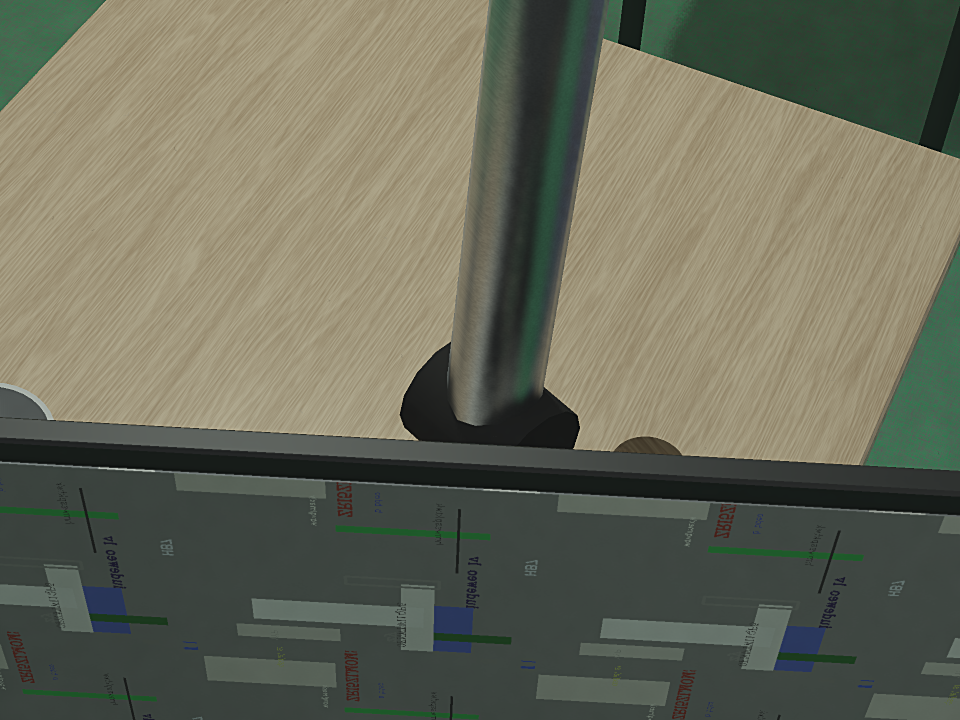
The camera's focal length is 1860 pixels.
Please determine whether the spot at (656,2) is closer to the camera than the spot at (44,719).
A: No
B: Yes
A

Depth to the spot at (6,390), please.
A: 371.2cm
B: 712.8cm
C: 193.3cm
D: 100.6cm
D

Depth-wise, which is further back, the spot at (789,0) or the spot at (75,586)?
A: the spot at (75,586)
B: the spot at (789,0)
B

Check: the spot at (922,209) nearer than 80cm to camera?
A: No
B: Yes
A

From where this photo was taken, how far away is the spot at (843,542)?
A: 47.8cm
B: 70.9cm
A

Straight-line distance, the spot at (656,2) to the spot at (789,0)?
A: 18.1cm
B: 11.8cm
C: 7.7cm
A

